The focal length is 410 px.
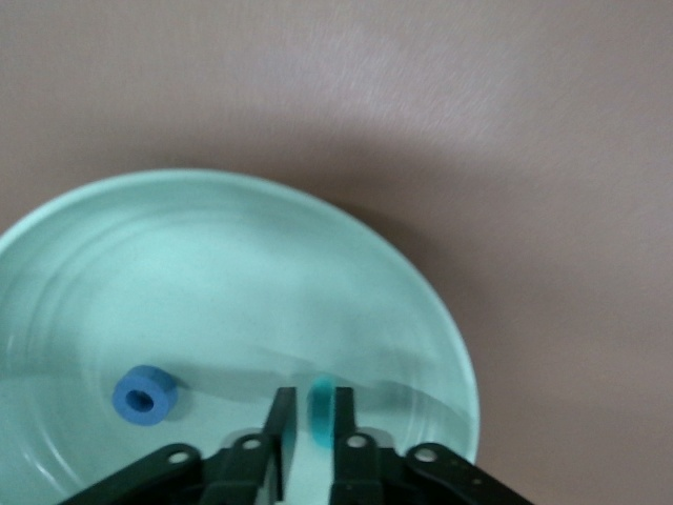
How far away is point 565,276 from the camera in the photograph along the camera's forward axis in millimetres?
161

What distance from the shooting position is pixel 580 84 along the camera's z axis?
14.0 cm

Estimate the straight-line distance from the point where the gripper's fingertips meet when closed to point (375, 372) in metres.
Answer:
0.029

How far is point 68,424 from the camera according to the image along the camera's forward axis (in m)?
0.175

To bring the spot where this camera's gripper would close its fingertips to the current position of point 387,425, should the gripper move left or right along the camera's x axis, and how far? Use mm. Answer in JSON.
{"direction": "right", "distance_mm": 31}

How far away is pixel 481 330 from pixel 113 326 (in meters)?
0.151

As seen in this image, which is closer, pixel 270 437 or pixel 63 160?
pixel 270 437

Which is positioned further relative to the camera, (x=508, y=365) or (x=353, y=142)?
(x=508, y=365)

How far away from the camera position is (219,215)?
145mm

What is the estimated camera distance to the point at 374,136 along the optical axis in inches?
5.77

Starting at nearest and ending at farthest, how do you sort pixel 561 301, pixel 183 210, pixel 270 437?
pixel 270 437 < pixel 183 210 < pixel 561 301

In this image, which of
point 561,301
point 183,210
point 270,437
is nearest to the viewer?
point 270,437

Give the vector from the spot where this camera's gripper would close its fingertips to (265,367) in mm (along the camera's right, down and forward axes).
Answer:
(-21, -16, 5)

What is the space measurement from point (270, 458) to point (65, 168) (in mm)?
129

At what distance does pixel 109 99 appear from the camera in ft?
0.473

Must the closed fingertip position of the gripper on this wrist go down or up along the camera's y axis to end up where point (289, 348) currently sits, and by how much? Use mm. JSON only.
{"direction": "up", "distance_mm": 25}

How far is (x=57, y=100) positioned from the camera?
14.5 cm

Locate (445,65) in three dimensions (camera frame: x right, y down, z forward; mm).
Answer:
(36, -66, 139)

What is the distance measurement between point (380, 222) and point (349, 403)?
6.7cm

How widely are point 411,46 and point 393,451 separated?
0.131 m

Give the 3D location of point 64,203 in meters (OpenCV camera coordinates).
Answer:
(-0.086, -0.017, 0.126)

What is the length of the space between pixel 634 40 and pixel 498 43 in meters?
0.045

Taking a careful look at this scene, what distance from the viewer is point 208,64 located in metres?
0.140

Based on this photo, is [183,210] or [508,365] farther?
[508,365]

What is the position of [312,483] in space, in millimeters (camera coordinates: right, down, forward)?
(-12, 104, 185)

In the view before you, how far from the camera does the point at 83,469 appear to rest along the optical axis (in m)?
0.181
